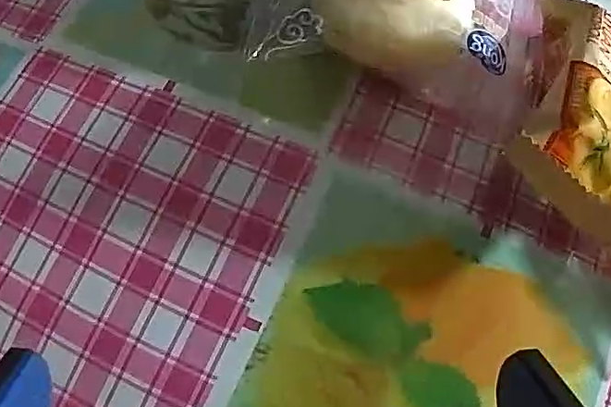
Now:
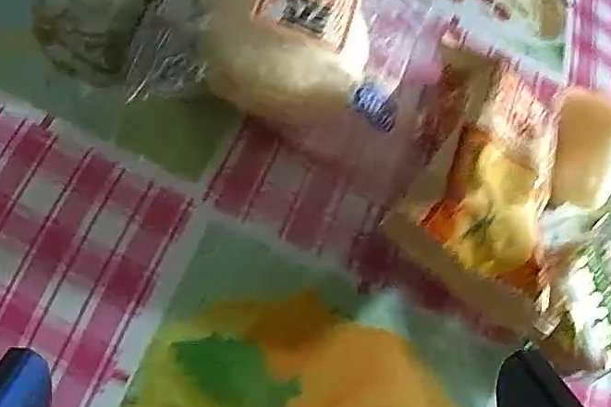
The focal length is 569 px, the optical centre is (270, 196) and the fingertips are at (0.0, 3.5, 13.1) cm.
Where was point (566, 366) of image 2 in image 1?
out of view
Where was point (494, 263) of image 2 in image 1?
out of view
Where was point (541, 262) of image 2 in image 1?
out of view
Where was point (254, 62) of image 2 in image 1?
[368, 15]
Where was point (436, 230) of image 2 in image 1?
[557, 156]
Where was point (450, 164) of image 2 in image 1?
[562, 97]
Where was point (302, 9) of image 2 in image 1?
out of view
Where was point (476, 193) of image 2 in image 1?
[590, 121]
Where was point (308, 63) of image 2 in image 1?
[419, 13]
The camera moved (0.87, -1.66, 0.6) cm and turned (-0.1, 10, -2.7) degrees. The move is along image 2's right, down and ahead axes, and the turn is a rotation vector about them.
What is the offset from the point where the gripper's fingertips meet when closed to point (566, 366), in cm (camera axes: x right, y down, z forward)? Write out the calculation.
In image 1: out of view, so can't triangulate
Estimated depth ≈ 17.4 cm
Right of the camera ≈ 10.4 cm
Down from the camera ≈ 6.0 cm
Offset = (right, down, depth) - fingertips = (10.4, 6.0, 17.4) - (0.0, 3.5, 13.1) = (10.4, 2.5, 4.3) cm
Is that point where the fingertips would close? no
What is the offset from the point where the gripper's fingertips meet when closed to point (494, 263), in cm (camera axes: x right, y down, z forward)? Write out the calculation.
In image 1: out of view, so can't triangulate
Estimated depth ≈ 14.8 cm
Right of the camera ≈ 6.2 cm
Down from the camera ≈ 1.8 cm
Offset = (right, down, depth) - fingertips = (6.2, 1.8, 14.8) - (0.0, 3.5, 13.1) = (6.2, -1.7, 1.7) cm
Is that point where the fingertips would close? no
